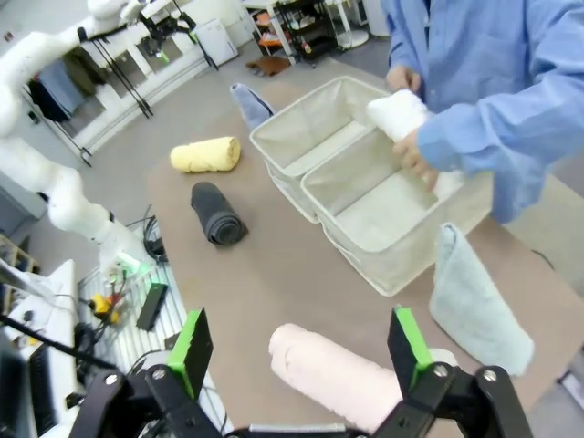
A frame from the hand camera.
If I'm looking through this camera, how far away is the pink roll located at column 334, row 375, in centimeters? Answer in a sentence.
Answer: Seen from the camera, the pink roll located at column 334, row 375 lies at a depth of 42.7 centimeters.
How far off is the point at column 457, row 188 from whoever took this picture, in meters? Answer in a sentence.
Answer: The camera is separated from the point at column 457, row 188 by 0.446 meters.
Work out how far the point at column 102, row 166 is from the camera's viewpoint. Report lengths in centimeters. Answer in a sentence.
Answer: Seen from the camera, the point at column 102, row 166 lies at a depth of 349.2 centimeters.
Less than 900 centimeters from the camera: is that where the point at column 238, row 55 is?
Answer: Yes.
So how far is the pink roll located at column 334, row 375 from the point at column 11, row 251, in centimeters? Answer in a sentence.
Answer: The distance separating the pink roll located at column 334, row 375 and the point at column 11, row 251 is roughly 373.9 centimeters.
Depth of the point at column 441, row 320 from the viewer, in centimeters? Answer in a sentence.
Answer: The estimated depth of the point at column 441, row 320 from the camera is 44.7 centimeters.
